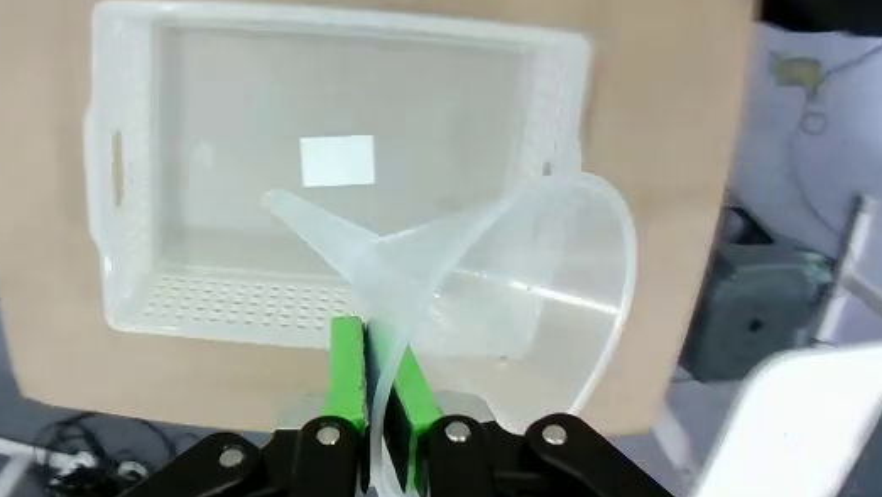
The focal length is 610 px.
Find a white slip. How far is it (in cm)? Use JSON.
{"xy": [337, 158], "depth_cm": 42.9}
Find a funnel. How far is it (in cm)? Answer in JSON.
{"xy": [519, 273], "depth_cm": 18.1}
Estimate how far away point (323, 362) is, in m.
0.48
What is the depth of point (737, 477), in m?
0.56
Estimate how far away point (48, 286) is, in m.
0.46
